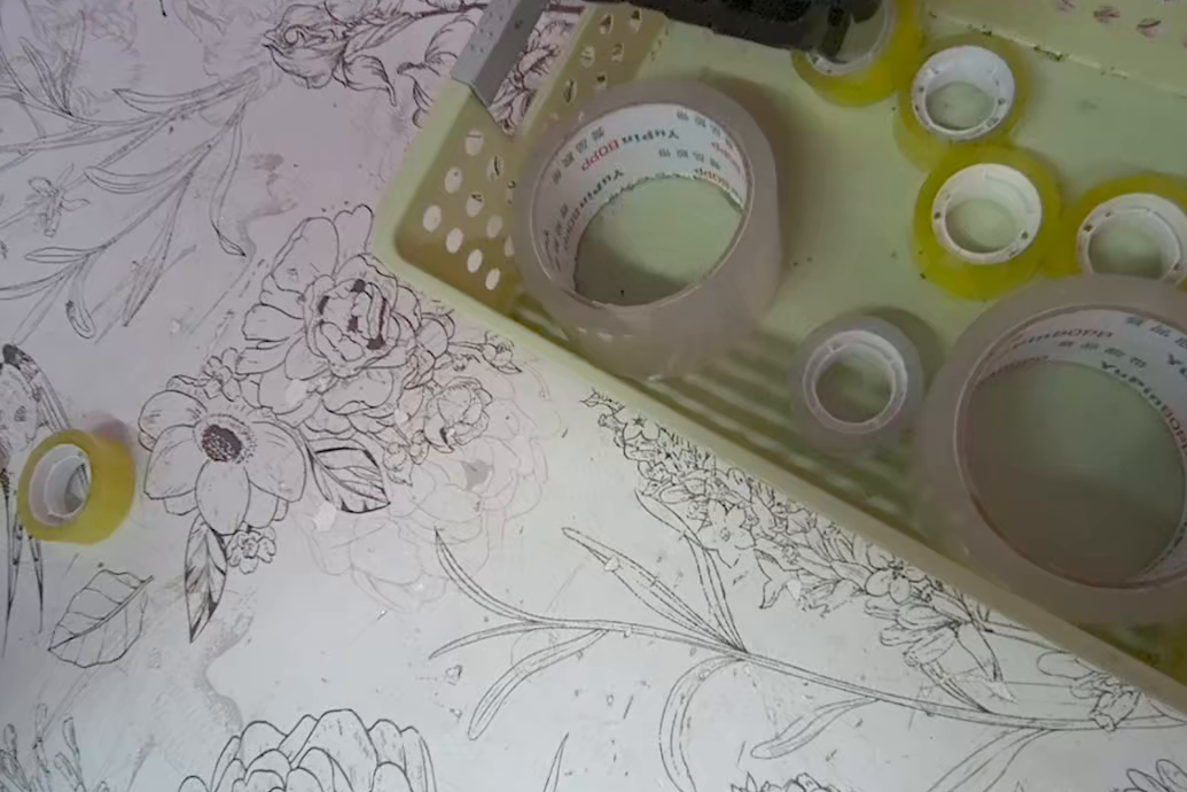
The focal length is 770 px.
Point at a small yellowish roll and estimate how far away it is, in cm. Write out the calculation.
Pixel: (967, 90)
Endpoints: (897, 118), (1023, 73)
Size in pixels = √((1023 − 897)² + (118 − 73)²) = 134 px
True size ≈ 4.7 cm
Depth = focal length × true size ÷ size in pixels = 770 × 4.7 ÷ 134 = 27.0 cm
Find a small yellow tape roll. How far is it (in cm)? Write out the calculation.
Pixel: (72, 491)
Endpoints: (19, 482), (133, 491)
Size in pixels = √((133 − 19)² + (491 − 482)²) = 114 px
True size ≈ 5.3 cm
Depth = focal length × true size ÷ size in pixels = 770 × 5.3 ÷ 114 = 35.8 cm
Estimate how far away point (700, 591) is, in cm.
29.1
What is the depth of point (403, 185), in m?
0.260
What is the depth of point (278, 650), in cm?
32.8
